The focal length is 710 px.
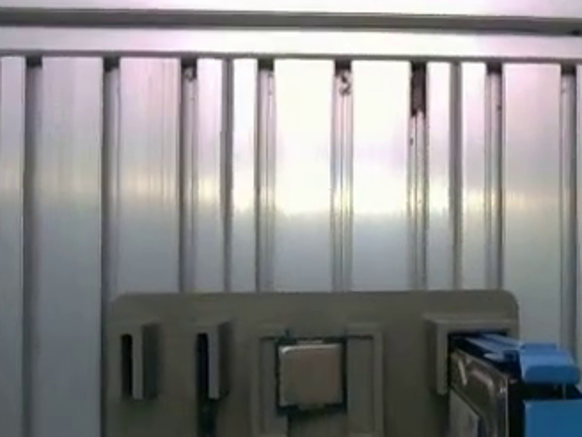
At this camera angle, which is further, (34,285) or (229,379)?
(34,285)

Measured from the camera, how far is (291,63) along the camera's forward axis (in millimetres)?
380

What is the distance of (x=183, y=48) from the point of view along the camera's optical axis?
1.263 ft

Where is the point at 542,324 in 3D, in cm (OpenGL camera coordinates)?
(13.2, -5.5, -35.4)

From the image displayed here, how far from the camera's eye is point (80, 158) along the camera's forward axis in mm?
384

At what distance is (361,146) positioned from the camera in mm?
372

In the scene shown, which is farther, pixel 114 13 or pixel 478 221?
pixel 114 13

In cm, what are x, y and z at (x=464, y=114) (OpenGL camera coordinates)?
(9.1, 5.5, -36.9)

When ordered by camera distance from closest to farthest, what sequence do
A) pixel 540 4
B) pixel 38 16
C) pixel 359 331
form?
pixel 359 331 < pixel 540 4 < pixel 38 16

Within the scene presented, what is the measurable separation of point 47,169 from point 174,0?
0.110 meters

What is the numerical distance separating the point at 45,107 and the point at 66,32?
4.0 centimetres

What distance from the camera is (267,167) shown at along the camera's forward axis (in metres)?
0.379

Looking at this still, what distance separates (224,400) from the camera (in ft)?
1.166

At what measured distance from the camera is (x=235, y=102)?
0.380 meters

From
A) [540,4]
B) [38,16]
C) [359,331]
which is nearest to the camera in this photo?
[359,331]

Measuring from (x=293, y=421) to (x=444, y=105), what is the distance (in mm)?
181

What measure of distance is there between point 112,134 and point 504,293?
221 mm

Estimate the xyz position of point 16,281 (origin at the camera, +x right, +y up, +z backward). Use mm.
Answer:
(-140, -33, -380)

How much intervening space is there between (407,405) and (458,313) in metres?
0.054

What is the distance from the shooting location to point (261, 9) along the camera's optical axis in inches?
15.03

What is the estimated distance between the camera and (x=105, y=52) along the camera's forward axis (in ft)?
1.279

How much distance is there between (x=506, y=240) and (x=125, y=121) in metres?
0.208

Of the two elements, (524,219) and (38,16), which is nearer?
(524,219)
